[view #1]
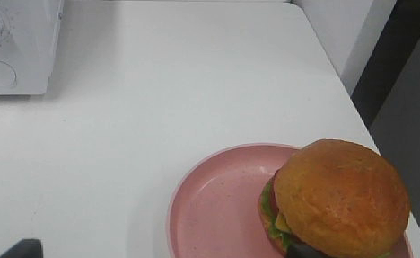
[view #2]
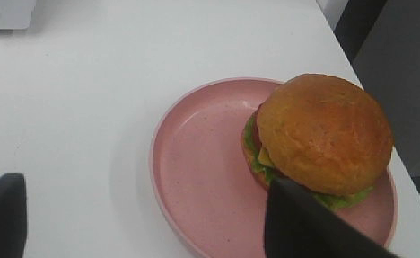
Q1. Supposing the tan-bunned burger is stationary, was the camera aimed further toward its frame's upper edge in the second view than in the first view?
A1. No

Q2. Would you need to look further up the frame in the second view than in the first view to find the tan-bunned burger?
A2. Yes

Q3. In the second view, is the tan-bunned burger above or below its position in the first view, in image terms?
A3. Above

